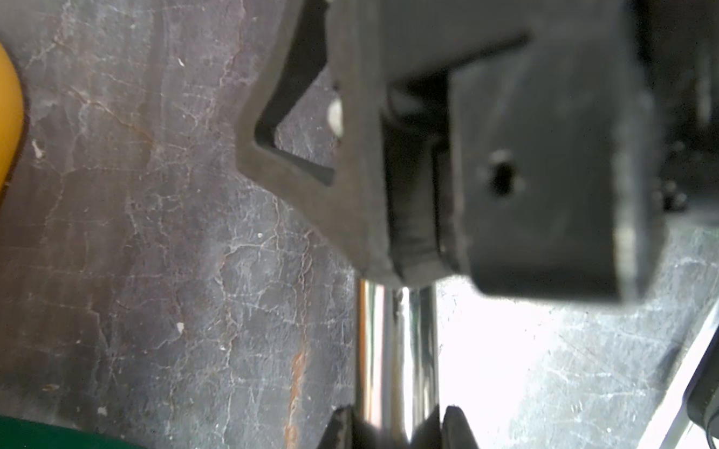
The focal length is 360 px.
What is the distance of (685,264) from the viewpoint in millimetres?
153

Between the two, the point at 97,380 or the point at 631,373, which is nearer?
the point at 631,373

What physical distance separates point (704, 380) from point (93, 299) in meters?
0.285

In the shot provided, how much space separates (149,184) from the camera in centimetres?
17.1

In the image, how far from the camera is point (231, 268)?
0.170 m

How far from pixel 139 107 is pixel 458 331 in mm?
169

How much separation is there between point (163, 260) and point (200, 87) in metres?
0.073

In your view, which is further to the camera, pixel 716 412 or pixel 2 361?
pixel 2 361

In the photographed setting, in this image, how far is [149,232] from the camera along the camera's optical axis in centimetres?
17.2

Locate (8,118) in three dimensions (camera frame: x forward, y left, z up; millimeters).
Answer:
(157, 136, 38)

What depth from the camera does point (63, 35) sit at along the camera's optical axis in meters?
0.170

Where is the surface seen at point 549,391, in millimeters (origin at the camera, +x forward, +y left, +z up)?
(161, -91, -74)

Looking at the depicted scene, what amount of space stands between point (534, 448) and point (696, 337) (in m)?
0.092

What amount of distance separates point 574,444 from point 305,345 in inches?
5.37

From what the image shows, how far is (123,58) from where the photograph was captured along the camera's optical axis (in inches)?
6.64

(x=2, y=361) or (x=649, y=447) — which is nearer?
(x=649, y=447)

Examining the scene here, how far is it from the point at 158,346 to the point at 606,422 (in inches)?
8.40

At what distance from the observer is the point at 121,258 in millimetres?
174

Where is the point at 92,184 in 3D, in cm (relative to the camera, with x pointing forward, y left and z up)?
(17.3, 11.6, 1.6)

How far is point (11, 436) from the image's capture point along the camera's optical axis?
167mm

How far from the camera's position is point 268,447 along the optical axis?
0.568 feet
